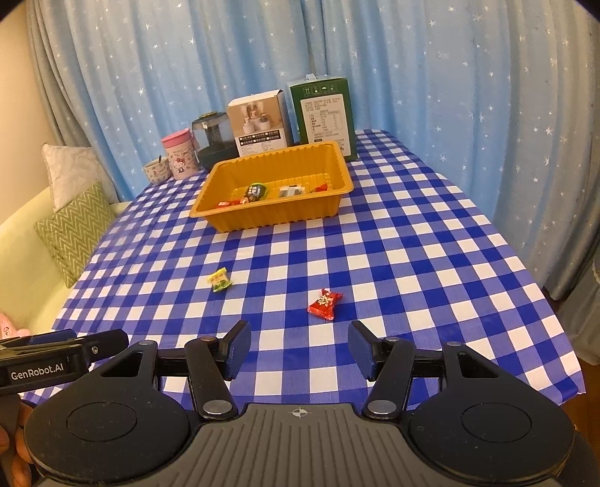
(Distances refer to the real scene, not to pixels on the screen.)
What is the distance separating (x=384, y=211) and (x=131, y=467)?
0.47 meters

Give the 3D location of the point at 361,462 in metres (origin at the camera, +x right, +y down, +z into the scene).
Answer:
(0.011, 0.037, 0.040)

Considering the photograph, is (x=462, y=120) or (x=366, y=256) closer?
(x=366, y=256)

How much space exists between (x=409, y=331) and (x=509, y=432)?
255mm

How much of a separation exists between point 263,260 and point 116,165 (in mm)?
1333

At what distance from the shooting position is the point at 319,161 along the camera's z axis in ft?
1.88

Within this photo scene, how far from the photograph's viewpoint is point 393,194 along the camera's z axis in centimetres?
49.4

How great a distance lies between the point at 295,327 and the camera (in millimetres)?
314

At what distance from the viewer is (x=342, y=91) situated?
526 millimetres

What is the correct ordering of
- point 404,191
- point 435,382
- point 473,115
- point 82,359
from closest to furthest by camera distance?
1. point 82,359
2. point 435,382
3. point 404,191
4. point 473,115

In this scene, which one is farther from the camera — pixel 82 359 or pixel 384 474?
pixel 82 359

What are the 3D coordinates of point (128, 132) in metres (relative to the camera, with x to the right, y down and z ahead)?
(-0.848, -0.629, 1.098)

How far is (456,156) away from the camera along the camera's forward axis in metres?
0.83

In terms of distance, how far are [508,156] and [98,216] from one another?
1804mm

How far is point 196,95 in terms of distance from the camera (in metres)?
0.89

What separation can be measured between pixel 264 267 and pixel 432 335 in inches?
9.69

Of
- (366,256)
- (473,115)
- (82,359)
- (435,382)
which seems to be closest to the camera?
(82,359)

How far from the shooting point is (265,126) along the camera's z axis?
2.137 feet

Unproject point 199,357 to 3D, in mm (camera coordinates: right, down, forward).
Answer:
(-31, 30, 79)

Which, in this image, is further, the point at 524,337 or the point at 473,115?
the point at 473,115

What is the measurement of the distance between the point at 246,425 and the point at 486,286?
0.35m

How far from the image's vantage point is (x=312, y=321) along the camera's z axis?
0.32 meters

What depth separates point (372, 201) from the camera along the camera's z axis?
1.602 feet
